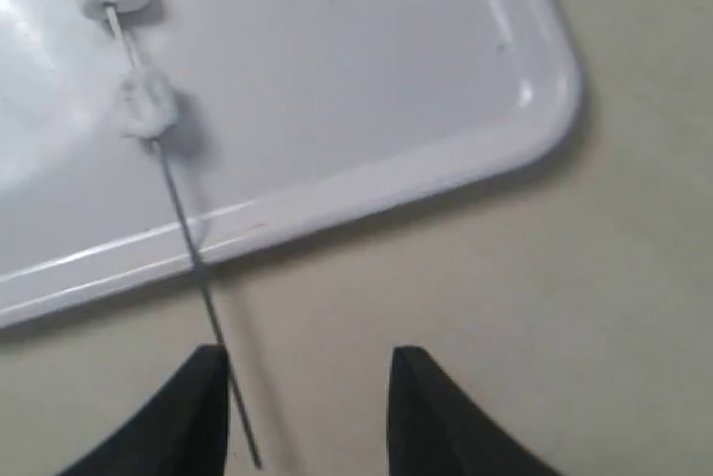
* **required lateral move for the tray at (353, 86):** right
* **tool tip to the tray along axis:** 12.9 cm
* **Gripper-view vertical move to the tray:** up
